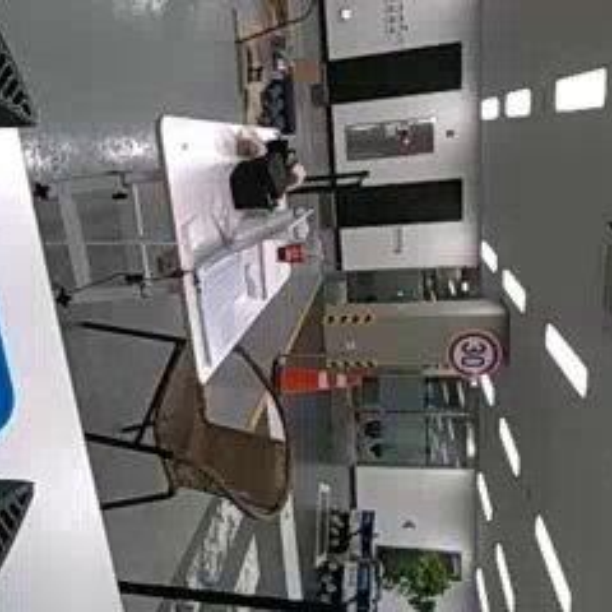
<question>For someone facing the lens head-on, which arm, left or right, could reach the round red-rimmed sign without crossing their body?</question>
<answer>Left</answer>
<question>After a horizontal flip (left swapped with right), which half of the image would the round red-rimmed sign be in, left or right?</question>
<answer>Left</answer>
